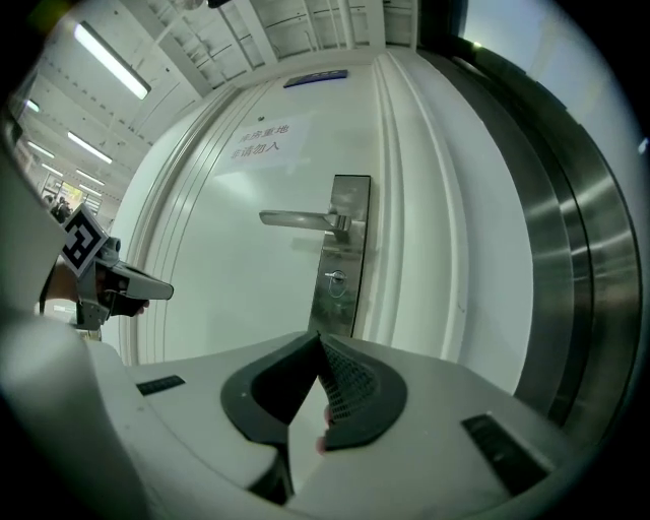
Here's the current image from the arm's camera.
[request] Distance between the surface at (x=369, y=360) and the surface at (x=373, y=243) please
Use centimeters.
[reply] 19.4
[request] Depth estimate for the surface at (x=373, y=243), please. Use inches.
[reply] 9.3
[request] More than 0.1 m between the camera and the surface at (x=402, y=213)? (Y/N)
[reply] Y
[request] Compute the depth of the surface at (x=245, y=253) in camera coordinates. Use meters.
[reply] 0.289
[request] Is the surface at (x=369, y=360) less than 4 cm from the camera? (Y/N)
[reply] N
